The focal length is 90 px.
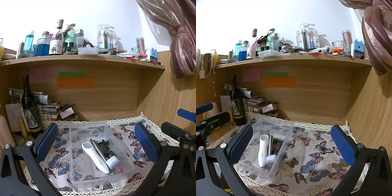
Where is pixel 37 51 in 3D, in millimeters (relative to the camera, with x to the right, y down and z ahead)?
(-228, -175, 260)

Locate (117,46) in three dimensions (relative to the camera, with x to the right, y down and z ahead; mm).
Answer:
(126, -322, 513)

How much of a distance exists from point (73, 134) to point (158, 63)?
53.1 centimetres

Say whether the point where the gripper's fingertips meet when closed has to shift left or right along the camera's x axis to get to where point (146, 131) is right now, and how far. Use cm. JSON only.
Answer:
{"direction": "right", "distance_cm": 5.4}

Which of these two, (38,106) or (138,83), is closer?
(38,106)

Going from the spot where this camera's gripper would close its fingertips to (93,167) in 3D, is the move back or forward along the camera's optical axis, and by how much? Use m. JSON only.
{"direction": "forward", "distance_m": 0.110}

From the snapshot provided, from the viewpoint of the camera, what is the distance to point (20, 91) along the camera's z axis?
1.025ft

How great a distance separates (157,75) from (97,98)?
37.6 cm

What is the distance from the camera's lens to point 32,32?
0.276 meters

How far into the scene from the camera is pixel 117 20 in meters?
0.458

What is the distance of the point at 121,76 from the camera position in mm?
547

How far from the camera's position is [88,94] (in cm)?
53.3

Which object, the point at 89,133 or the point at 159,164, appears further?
the point at 89,133

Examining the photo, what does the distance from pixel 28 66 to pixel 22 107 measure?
251 millimetres

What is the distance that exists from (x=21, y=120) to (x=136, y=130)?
45.9 centimetres

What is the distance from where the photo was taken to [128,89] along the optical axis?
0.581 meters

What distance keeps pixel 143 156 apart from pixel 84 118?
0.401m

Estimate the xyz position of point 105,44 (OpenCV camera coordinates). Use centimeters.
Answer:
(4.0, -28.6, 43.8)

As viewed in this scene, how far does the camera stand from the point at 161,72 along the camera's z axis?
1.254ft

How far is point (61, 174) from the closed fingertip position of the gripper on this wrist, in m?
0.229

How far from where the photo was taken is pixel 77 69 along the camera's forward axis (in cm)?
48.2

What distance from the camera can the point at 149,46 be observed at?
48.8 centimetres

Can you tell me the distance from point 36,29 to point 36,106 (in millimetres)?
493

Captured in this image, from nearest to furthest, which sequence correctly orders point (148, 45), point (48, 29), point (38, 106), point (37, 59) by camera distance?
point (37, 59), point (38, 106), point (48, 29), point (148, 45)

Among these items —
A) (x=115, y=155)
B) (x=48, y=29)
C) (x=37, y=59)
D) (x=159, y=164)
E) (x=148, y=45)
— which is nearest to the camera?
(x=159, y=164)

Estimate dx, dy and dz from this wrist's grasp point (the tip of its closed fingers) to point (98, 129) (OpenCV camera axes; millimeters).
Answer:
(7, 120, 313)

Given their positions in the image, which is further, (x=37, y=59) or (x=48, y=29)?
(x=48, y=29)
